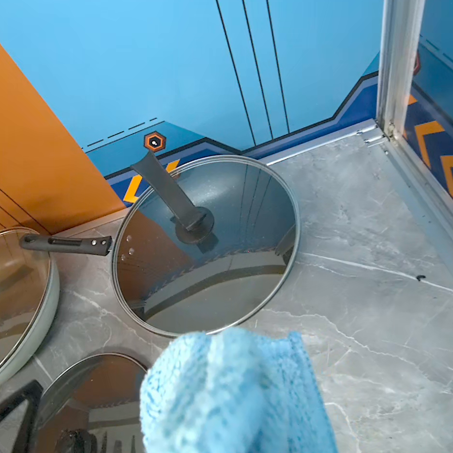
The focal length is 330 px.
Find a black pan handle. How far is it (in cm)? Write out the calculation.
Pixel: (94, 245)
Edge pixels: (20, 243), (110, 246)
Size in pixels = sqrt((110 - 20)^2 + (246 - 243)^2) = 90 px
True size ≈ 16.5 cm
Distance = focal length * true size / size in pixels = 330 * 16.5 / 90 = 60.5 cm
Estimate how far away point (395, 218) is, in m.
0.518
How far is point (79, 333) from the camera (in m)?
0.588
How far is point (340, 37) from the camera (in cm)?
55.4
